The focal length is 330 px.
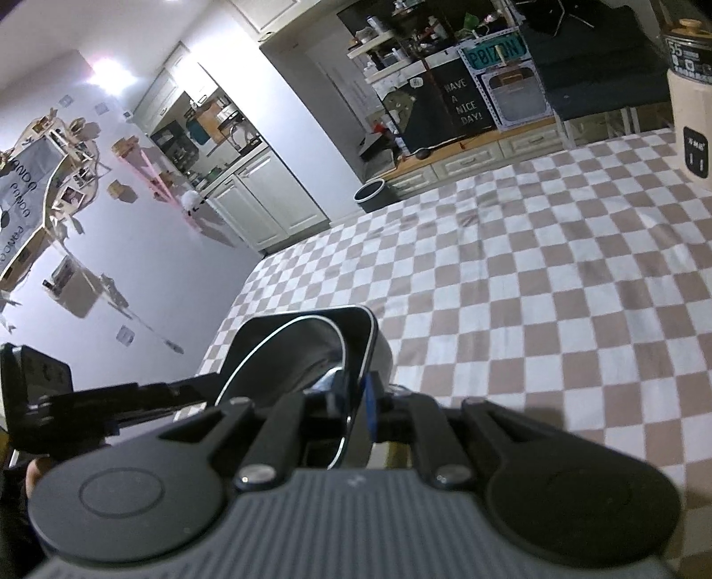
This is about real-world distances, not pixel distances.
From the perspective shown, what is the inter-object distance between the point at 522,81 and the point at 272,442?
2.111m

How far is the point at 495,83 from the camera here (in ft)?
4.903

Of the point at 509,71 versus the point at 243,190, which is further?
the point at 243,190

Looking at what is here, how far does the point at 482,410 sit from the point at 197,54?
105.35 inches

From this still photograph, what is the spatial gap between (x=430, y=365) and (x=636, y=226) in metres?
0.331

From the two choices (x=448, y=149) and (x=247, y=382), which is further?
(x=448, y=149)

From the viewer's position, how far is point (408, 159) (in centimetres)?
217.9

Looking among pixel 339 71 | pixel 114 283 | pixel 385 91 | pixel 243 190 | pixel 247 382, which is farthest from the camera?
pixel 243 190

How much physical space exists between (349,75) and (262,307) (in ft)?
7.218

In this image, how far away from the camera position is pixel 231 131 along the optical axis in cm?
245.9

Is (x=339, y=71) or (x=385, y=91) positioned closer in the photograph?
(x=385, y=91)

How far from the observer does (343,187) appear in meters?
2.407

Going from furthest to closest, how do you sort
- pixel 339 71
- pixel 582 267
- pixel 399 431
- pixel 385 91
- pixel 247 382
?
pixel 339 71
pixel 385 91
pixel 582 267
pixel 247 382
pixel 399 431

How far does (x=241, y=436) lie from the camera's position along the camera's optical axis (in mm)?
74

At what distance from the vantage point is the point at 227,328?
2.533ft

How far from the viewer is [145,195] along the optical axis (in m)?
1.090

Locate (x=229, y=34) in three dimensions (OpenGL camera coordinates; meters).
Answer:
(-0.835, 1.783, -1.539)

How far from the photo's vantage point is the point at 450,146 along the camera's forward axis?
197.6 cm

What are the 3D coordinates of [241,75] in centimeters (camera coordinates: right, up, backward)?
(-78.5, 156.4, -180.0)

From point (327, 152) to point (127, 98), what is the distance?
6.157ft

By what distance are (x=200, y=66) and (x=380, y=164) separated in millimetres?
1591

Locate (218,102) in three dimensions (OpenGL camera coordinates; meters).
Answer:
(-1.170, 1.704, -2.277)

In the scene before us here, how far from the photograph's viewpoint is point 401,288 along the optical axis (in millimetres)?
502
